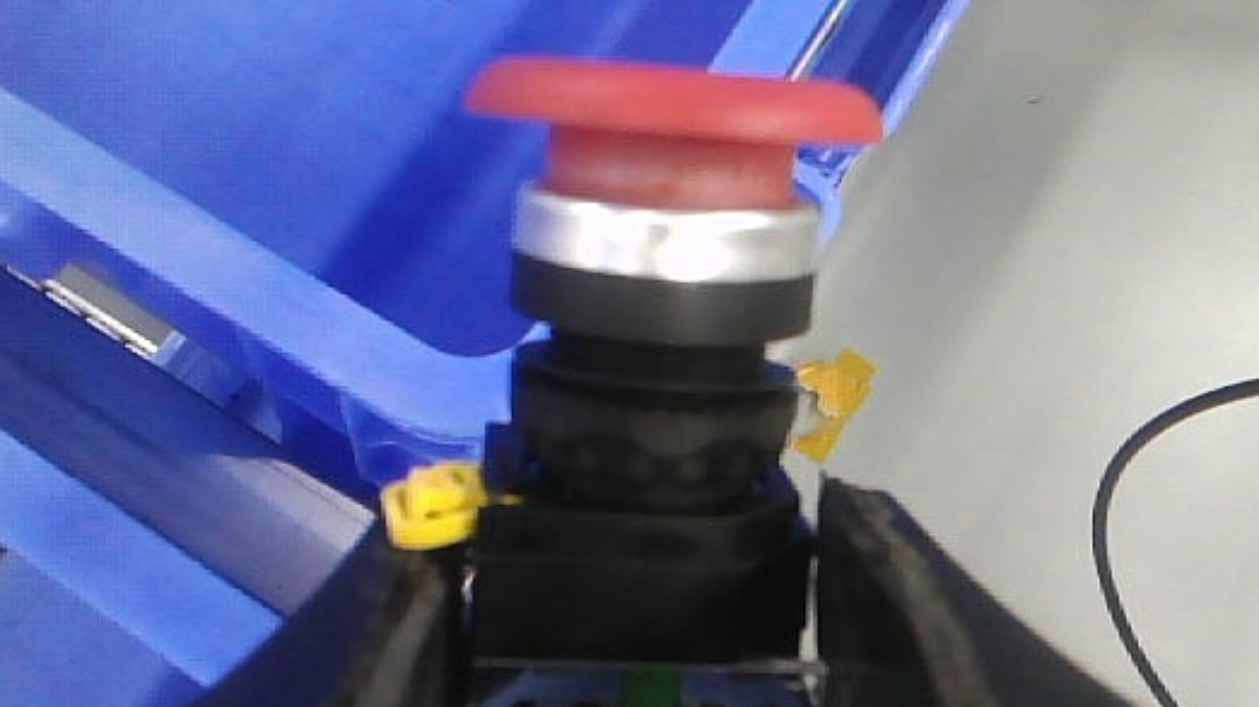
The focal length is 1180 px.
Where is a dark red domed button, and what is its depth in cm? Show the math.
Location: (654, 138)
Opposite edges: (666, 208), (679, 69)
Size in the image = sqrt((679 - 666)**2 + (208 - 69)**2) = 140 px
Physical size ~ 1.2 cm
Depth = focal length * physical size / size in the image = 1180 * 1.2 / 140 = 10.1 cm
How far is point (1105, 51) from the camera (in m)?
1.494
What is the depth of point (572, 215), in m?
0.106
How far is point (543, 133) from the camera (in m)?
0.431
